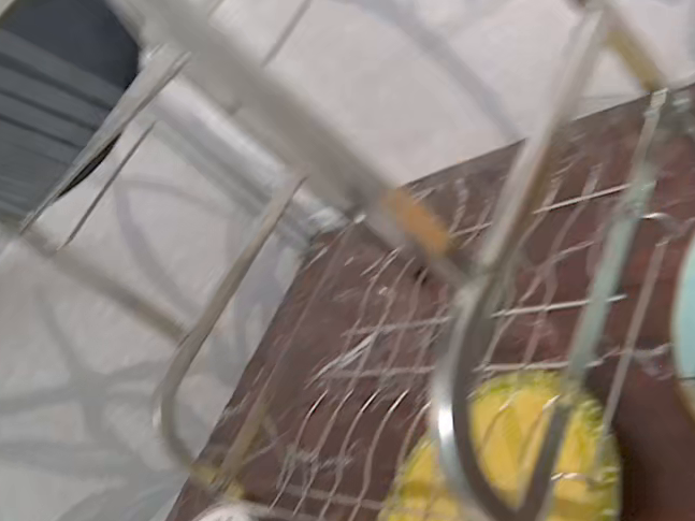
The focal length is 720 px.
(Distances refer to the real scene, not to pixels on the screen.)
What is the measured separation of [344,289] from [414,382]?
8.99 inches

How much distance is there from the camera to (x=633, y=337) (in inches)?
15.97

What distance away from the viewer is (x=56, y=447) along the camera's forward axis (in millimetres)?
836

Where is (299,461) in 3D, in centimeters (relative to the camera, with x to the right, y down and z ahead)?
(-3.7, 16.3, 63.8)

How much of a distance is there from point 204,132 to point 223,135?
0.023 meters

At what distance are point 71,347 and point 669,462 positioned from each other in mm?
690

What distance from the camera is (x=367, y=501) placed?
1.692ft

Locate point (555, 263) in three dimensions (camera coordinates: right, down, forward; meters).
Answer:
(0.152, 0.003, 0.507)

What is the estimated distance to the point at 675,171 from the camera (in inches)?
18.14

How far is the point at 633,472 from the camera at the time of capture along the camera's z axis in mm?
355

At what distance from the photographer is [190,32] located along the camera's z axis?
22.9 cm

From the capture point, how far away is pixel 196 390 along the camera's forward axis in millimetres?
919

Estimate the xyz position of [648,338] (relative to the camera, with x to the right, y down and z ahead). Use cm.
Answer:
(17.4, 4.3, 39.7)

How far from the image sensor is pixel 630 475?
13.98 inches

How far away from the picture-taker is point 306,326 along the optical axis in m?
0.799

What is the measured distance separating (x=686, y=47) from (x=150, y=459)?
0.702 meters

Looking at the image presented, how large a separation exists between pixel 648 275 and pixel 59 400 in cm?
65.8
